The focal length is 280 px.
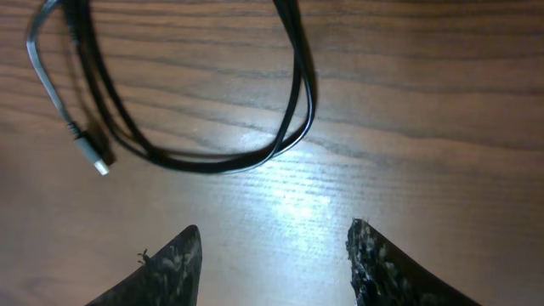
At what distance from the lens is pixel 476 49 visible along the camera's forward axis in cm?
13.4

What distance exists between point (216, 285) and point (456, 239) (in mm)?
203

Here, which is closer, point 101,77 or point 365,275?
point 365,275

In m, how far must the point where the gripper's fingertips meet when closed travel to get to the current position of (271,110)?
0.097

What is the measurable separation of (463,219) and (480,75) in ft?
0.302

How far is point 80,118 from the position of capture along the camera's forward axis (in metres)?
0.205

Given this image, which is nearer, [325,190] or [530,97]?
[530,97]

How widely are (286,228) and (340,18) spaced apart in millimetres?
146

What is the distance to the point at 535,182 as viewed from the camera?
156 mm

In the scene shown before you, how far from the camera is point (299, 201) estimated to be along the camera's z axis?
7.70 inches

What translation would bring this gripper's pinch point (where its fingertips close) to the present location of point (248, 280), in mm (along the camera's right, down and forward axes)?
(-18, 80, 151)

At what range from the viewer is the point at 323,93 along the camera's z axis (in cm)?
15.9

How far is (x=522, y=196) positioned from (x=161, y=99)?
9.05 inches

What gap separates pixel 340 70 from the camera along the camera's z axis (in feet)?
0.497

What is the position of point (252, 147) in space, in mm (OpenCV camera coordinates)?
(-11, -3, 184)

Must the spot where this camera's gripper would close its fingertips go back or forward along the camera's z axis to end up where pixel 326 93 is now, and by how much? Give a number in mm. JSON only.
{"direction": "forward", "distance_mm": 64}

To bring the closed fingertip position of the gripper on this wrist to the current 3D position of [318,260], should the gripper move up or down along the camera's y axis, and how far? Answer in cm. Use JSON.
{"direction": "down", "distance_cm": 5.1}

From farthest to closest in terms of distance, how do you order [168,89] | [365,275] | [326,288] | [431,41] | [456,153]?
[326,288]
[168,89]
[456,153]
[431,41]
[365,275]

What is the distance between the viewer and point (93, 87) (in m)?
0.190

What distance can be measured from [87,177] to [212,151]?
0.400ft

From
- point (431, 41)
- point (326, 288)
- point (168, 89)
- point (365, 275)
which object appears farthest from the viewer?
point (326, 288)

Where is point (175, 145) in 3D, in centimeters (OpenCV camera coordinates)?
(-6.7, -0.4, 19.7)

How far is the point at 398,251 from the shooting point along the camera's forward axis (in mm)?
77

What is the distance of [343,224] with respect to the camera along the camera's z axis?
197mm

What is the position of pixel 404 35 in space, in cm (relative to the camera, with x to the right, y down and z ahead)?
(6.8, -5.9, 13.8)

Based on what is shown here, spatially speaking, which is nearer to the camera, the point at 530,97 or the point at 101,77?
the point at 530,97

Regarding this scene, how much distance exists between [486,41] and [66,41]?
24.3 cm
